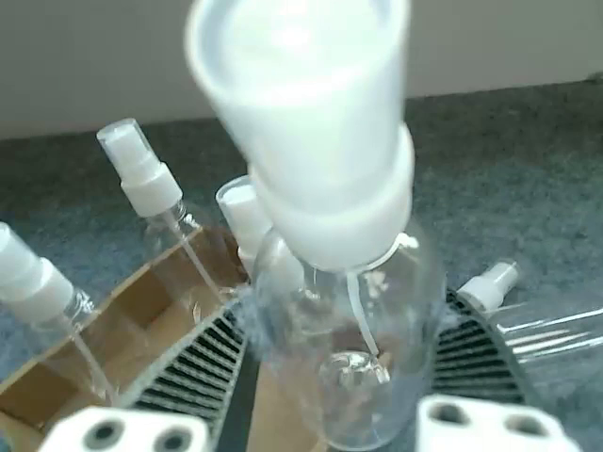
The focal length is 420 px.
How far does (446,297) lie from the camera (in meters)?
0.110

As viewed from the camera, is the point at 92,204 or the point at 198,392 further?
the point at 92,204

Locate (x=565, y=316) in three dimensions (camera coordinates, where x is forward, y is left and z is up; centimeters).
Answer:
(24.4, -15.1, -5.2)

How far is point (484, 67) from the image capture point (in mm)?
389

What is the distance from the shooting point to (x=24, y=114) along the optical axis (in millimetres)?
451

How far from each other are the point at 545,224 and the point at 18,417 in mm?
339

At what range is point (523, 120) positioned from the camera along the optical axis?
0.361 m

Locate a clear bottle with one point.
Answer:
[329, 244]

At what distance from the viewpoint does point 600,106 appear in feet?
1.171

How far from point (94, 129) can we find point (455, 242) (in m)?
0.387

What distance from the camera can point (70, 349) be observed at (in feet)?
0.629

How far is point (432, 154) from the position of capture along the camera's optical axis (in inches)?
13.82

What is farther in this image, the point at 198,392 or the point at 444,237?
the point at 444,237

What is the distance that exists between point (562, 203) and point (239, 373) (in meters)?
0.284

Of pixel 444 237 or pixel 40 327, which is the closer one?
pixel 40 327

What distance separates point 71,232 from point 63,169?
9.8 cm

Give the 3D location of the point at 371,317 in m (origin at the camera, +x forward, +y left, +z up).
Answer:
(0.096, -0.016, -0.021)

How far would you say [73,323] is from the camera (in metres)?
0.185
